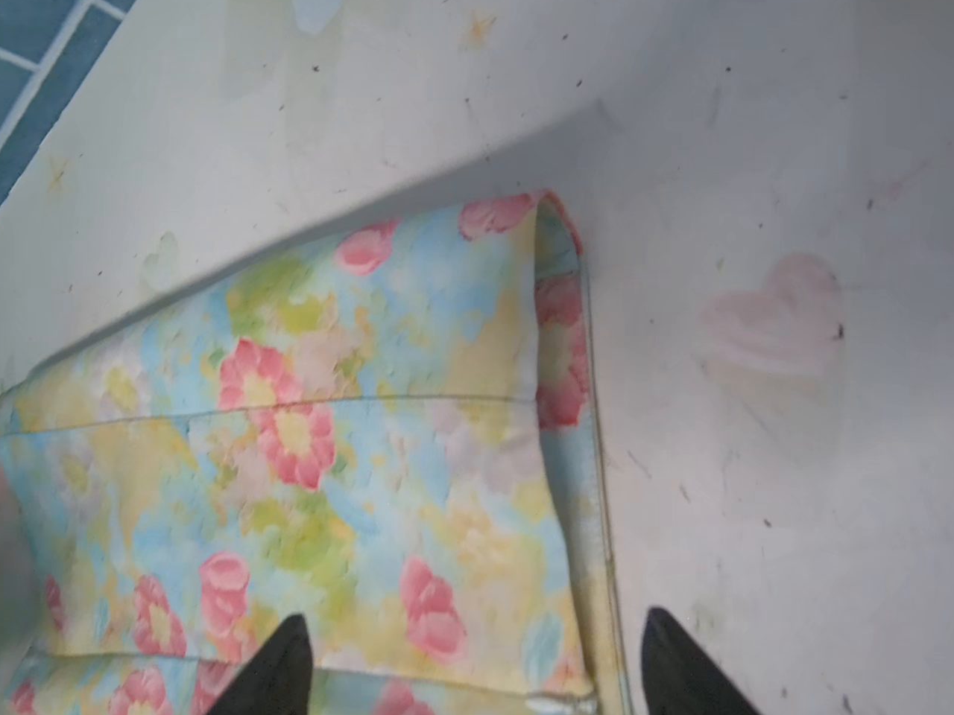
tool tip to the pastel flowered skirt: 0.124 meters
